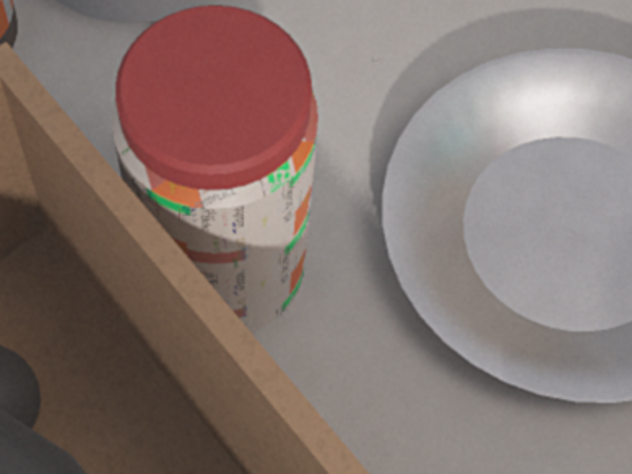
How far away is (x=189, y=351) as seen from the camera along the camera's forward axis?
0.454m

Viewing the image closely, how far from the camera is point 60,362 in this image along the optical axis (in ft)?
1.718

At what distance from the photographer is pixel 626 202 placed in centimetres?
56.4

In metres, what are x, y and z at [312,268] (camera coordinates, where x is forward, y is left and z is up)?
(0.549, 0.001, -0.013)

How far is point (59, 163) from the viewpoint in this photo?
17.60 inches

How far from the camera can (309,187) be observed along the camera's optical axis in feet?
1.524

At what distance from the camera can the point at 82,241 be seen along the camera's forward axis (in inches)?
19.64

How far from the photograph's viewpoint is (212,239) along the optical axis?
0.447 meters

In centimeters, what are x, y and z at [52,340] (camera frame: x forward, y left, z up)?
(52.7, 10.5, -4.1)

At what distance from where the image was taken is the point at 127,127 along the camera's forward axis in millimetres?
416

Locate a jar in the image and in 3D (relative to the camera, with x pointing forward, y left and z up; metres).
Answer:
(223, 148), at (0.413, 0.029, 0.027)
